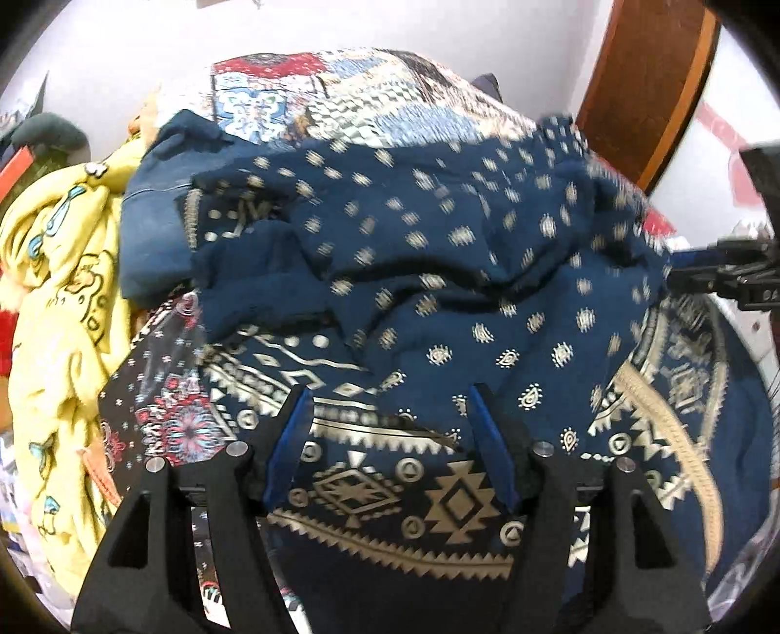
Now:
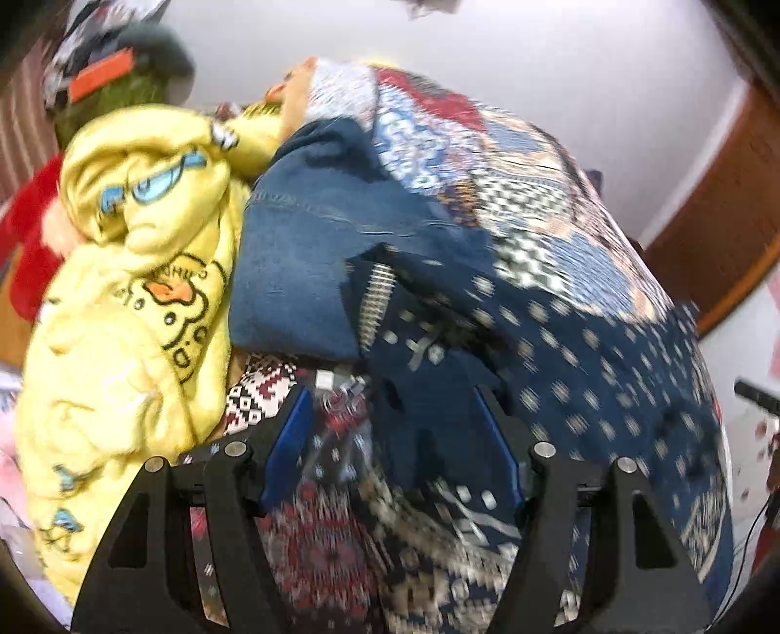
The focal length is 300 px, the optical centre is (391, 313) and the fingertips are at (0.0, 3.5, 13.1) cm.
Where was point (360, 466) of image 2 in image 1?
[201, 346]
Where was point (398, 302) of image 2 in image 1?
[204, 207]
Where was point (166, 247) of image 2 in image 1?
[71, 255]
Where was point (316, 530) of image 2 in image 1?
[177, 413]
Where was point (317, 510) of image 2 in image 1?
[178, 395]
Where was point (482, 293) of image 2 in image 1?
[262, 168]
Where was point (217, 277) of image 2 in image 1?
[107, 259]
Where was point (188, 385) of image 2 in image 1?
[102, 343]
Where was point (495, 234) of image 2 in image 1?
[324, 138]
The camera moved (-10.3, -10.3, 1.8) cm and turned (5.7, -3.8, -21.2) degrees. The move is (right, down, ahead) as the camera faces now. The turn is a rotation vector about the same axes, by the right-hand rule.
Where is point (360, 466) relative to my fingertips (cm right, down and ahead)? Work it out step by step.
Match in image 1: (201, 346)
Lens distortion: too large to triangulate
Depth by eye: about 17.0 cm
Right of the camera: about -2.0 cm
Down from the camera: about 9.6 cm
From the fingertips = (right, down, depth) - fingertips = (-2.0, 9.6, 17.0) - (0.0, 3.5, 13.1) = (-2.0, 6.1, 3.9) cm
Would the fingertips close on that exact spot? no
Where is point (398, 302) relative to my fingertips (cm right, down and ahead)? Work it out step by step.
Match in image 1: (204, 207)
Lens distortion: too large to triangulate
Depth by eye: about 19.7 cm
Right of the camera = (x - centre x) * depth / focal length = (398 - 391) * 19.7 / 300 = 0.5 cm
Down from the camera = (y - centre y) * depth / focal length = (302 - 313) * 19.7 / 300 = -0.7 cm
From the fingertips = (right, down, depth) - fingertips = (0.5, -0.7, 19.7) - (0.0, 3.5, 13.1) = (0.5, -4.2, 6.6) cm
Would the fingertips close on that exact spot? no
